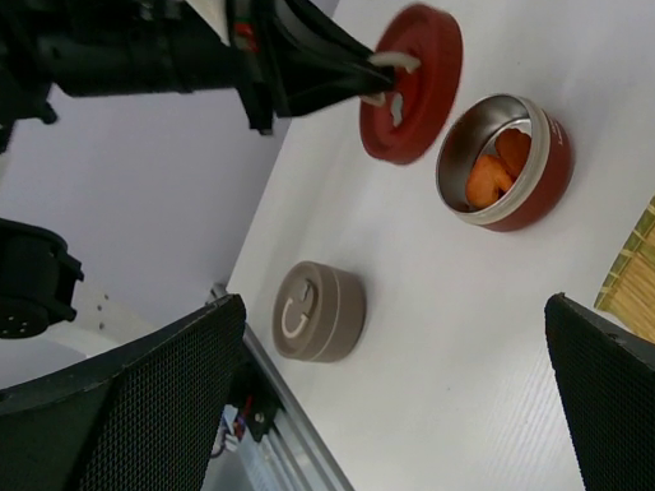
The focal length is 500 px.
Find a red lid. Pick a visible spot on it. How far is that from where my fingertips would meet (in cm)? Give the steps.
Where the fingertips would meet: at (391, 303), depth: about 14.9 cm
Red lid: at (396, 135), depth: about 35.1 cm
Forward = object depth - fingertip depth = 35.1 - 14.9 = 20.2 cm
Right of the fingertips: about -0.1 cm
Down from the fingertips: about -9.0 cm
Straight-line distance = sqrt(forward^2 + right^2 + down^2) = sqrt(20.2^2 + (-0.1)^2 + (-9.0)^2) = 22.1 cm
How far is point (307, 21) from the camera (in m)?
0.299
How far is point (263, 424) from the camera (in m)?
0.678
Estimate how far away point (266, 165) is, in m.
0.985
